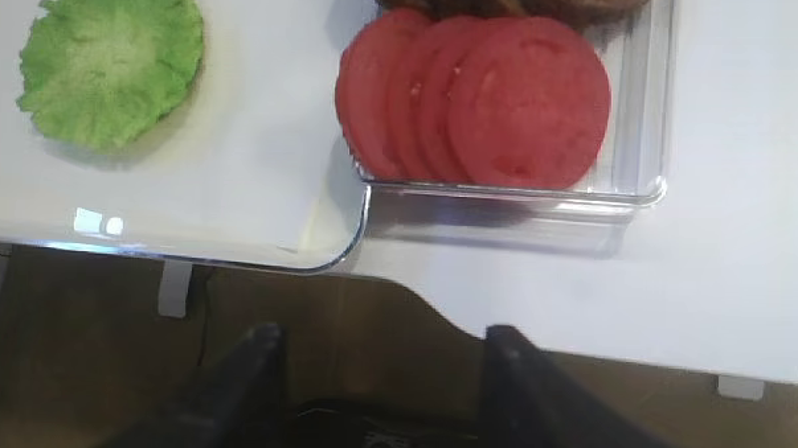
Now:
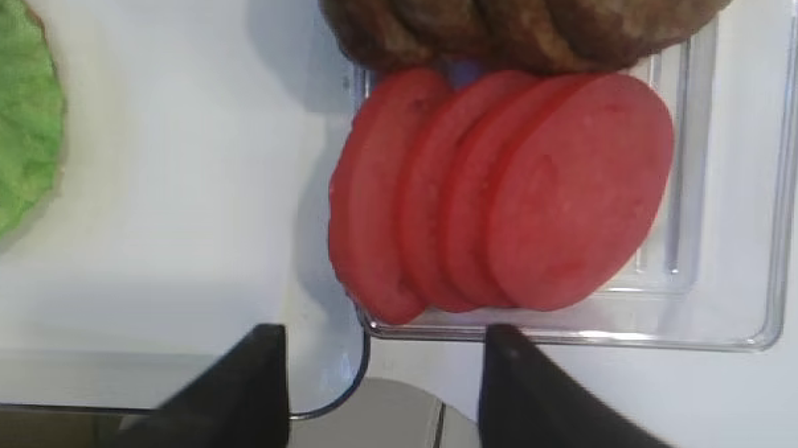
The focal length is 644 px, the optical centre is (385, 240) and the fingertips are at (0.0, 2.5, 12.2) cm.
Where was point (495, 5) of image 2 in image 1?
out of view
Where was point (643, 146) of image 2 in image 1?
[580, 84]
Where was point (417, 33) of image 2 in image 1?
out of view
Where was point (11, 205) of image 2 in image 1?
[151, 115]
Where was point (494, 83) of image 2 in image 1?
[465, 21]
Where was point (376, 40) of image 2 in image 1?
out of view
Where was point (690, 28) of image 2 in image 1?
[614, 4]
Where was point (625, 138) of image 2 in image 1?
[563, 71]
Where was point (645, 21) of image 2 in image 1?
out of view
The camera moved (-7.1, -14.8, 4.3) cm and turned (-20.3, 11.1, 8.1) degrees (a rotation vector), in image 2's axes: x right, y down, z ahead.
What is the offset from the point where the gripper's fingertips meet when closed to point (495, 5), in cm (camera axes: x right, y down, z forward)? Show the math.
In image 1: out of view, so can't triangulate
Depth ≈ 18.9 cm
Right of the camera = (x - centre x) * depth / focal length = (495 - 385) * 18.9 / 644 = 3.2 cm
Down from the camera = (y - centre y) * depth / focal length = (5 - 240) * 18.9 / 644 = -6.9 cm
From the fingertips = (right, down, depth) - fingertips = (3.2, -6.9, 18.9) - (0.0, 2.5, 12.2) = (3.2, -9.4, 6.7) cm
Between the fingers? no
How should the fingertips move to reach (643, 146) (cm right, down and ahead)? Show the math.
In image 1: (580, 84)
Lens distortion: small
Corrected for the turn = (580, 84) rotated by (20.3, -11.1, -8.1) degrees = (426, -203)
Disparity in y = -203 - 146 = -349 px
Pixels from centre = -203 - 240 = -443 px
Depth = (focal length * move down - pixels from centre * move ahead) / disparity = (644 * (-14.8) - (-443) * 4.3) / (-349) = (-9531.2 - (-1904.9)) / (-349) = -7626.3 / (-349) = 21.9 cm
Right of the camera = (x - centre x) * depth / focal length = (643 - 385) * 21.9 / 644 = 8.8 cm
Down from the camera = (y - centre y) * depth / focal length = (146 - 240) * 21.9 / 644 = -3.2 cm
From the fingertips = (right, down, depth) - fingertips = (8.8, -3.2, 21.9) - (0.0, 2.5, 12.2) = (8.8, -5.7, 9.7) cm
Between the fingers? no
